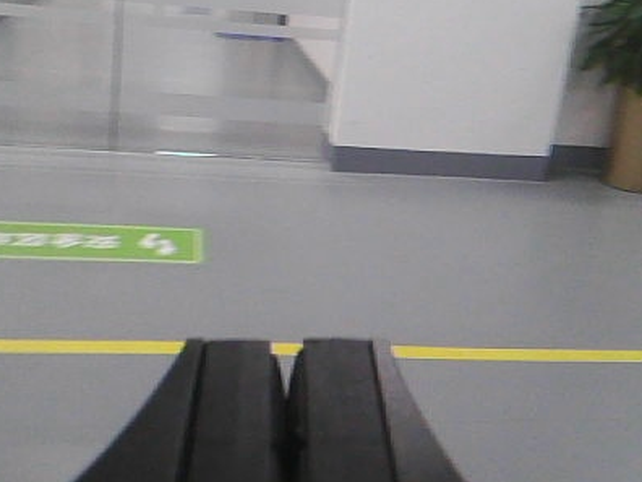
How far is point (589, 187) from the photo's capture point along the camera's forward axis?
3.519 m

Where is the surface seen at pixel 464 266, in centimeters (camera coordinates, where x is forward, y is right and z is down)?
(258.1, 45.5, 7.9)

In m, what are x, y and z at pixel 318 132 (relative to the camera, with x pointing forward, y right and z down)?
(3.342, -0.007, -0.459)

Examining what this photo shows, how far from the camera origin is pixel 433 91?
3314mm

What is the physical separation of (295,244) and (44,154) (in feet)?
3.963

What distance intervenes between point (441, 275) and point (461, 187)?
2.979 ft

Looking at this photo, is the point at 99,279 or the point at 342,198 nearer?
the point at 99,279

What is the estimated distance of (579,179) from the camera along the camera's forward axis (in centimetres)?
360.9

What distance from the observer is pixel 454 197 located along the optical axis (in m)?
3.208

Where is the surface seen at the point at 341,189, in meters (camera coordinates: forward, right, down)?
(3.142, 0.082, -0.205)

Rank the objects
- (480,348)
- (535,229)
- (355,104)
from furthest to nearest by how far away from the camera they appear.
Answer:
(355,104), (535,229), (480,348)

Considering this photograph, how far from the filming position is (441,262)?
2588 mm

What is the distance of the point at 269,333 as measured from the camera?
6.680 feet

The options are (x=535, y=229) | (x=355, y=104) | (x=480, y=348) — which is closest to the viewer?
(x=480, y=348)

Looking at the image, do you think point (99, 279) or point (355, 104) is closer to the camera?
point (99, 279)

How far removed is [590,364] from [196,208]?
1.371 m

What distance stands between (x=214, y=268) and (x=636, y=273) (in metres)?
1.380

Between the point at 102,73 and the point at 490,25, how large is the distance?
1.591 m

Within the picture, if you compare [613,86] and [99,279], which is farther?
[613,86]

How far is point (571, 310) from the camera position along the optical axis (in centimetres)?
237.8

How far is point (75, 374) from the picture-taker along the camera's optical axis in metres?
1.782

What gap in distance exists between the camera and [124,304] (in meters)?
2.096

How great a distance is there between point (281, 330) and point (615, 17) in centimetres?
210.0
